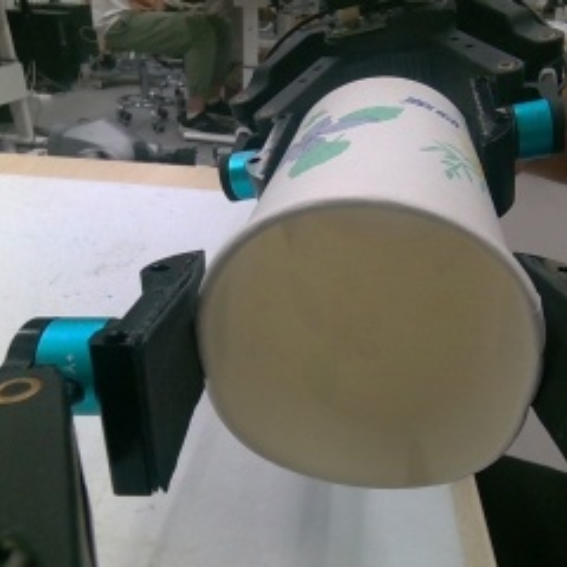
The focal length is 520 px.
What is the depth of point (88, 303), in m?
0.32
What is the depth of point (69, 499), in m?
0.05
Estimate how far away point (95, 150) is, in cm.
180.4
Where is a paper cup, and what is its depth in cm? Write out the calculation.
Location: (372, 327)
Edges: (204, 364), (503, 240)
Size in the image = √((503 − 204)² + (364 − 240)²) = 324 px
Real size ≈ 5.3 cm
Depth = focal length × real size ÷ size in the image = 520 × 5.3 ÷ 324 = 8.5 cm
